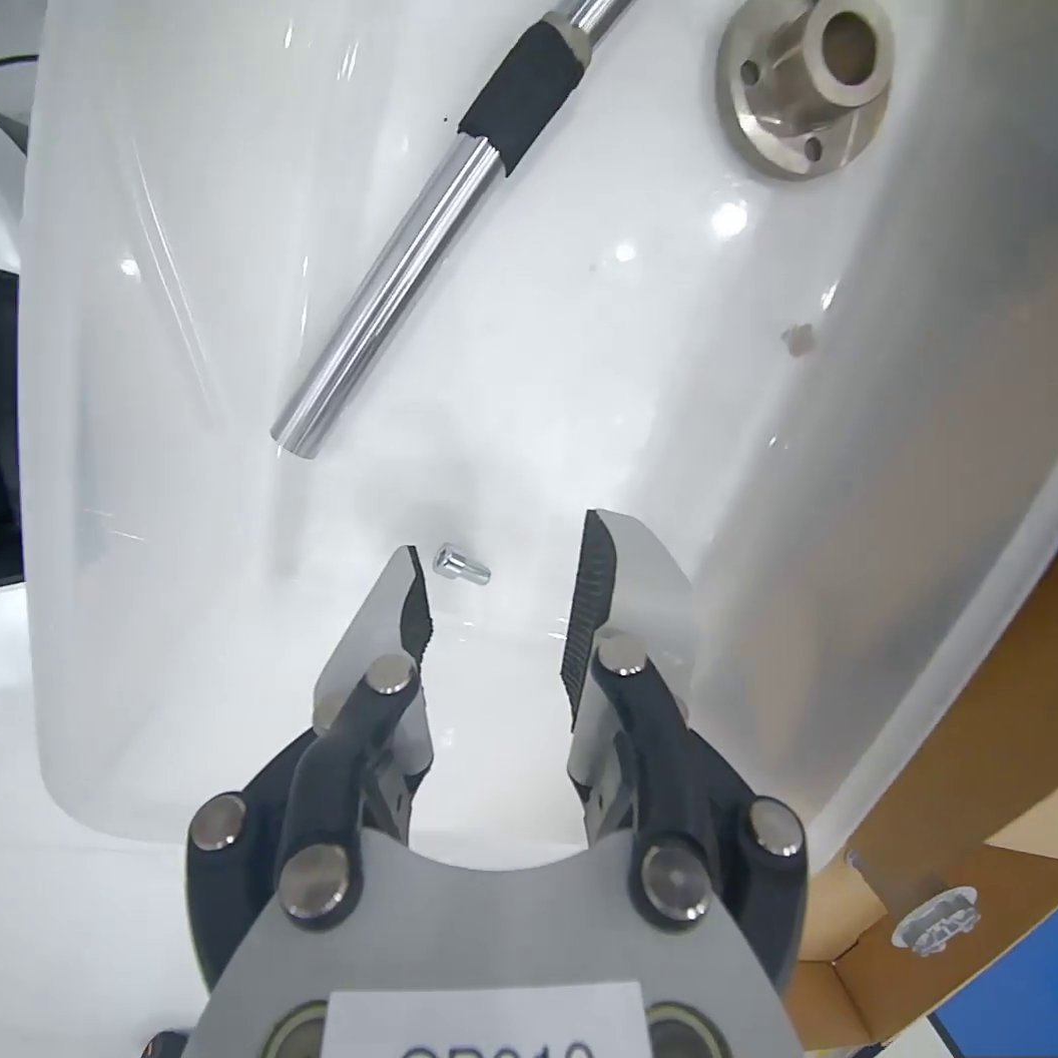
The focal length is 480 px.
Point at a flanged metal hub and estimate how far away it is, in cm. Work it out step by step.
Location: (810, 87)
Endpoints: (718, 90), (889, 90)
Size in pixels = 889 - 718 = 171 px
Actual size ≈ 4.7 cm
Distance = focal length · actual size / size in pixels = 480 · 4.7 / 171 = 13.2 cm
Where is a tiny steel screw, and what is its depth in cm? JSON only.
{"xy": [460, 568], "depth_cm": 18.9}
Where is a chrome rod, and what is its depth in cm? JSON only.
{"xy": [412, 272], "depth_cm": 14.8}
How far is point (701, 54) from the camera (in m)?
0.136
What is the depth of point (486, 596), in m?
0.201
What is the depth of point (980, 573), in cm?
9.9
